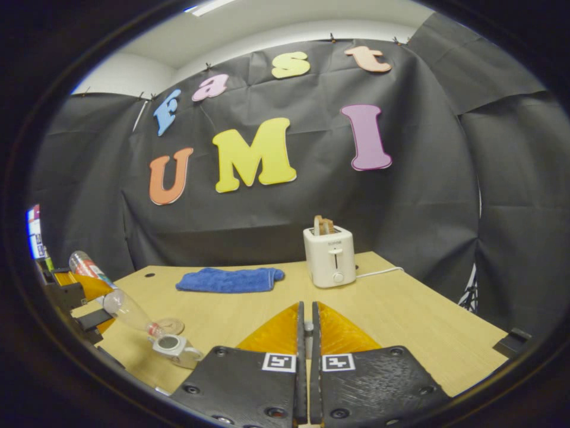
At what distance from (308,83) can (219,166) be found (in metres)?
0.594

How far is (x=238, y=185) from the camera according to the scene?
2.652 feet

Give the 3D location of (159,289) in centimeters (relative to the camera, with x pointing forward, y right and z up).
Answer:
(58.6, -49.7, -30.7)

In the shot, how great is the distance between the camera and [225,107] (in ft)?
2.644

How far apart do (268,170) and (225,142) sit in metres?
0.269

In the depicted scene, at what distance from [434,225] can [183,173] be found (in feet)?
3.706

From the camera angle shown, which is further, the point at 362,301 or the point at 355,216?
the point at 355,216

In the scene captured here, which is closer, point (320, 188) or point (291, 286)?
point (291, 286)

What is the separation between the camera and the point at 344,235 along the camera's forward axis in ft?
1.599

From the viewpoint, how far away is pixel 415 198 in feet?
1.987

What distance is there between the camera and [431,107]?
20.19 inches

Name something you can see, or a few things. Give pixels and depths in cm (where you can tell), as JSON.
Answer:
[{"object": "folded blue cloth", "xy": [228, 279], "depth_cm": 62.4}, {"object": "lidless teapot", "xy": [172, 346]}, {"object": "bottle", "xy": [119, 300]}, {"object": "white toaster", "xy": [329, 257], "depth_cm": 48.8}]

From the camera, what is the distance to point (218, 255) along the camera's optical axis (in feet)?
2.814

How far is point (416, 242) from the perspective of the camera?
618 mm

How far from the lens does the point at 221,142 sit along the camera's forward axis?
813 millimetres

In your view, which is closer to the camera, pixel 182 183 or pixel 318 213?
pixel 318 213

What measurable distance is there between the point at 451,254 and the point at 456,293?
24.0cm

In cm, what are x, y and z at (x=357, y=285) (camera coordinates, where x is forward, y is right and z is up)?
(48.8, 20.0, -22.5)
